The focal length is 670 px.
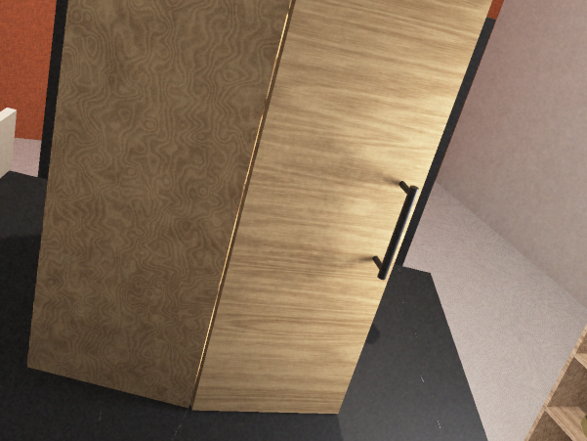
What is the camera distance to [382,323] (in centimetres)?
123.8

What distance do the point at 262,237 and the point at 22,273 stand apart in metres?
0.499

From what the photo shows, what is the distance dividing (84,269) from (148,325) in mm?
109

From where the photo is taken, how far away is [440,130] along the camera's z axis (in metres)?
0.791

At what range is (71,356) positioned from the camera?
88.6 cm

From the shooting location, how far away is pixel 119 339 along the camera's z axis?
0.870m

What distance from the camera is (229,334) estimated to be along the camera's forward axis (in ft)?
2.815

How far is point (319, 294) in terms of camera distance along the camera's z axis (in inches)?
33.99

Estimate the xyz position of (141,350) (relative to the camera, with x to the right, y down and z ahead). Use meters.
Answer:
(-0.201, 0.171, 0.875)

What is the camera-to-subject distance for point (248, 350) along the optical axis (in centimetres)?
87.8

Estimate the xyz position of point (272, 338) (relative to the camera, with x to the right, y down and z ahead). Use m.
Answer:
(-0.028, 0.156, 0.879)

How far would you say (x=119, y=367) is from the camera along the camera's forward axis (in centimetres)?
88.8

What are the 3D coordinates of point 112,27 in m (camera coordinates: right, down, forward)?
(-0.192, -0.205, 0.703)

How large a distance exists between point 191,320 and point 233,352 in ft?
0.239

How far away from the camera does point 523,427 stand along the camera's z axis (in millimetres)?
2514
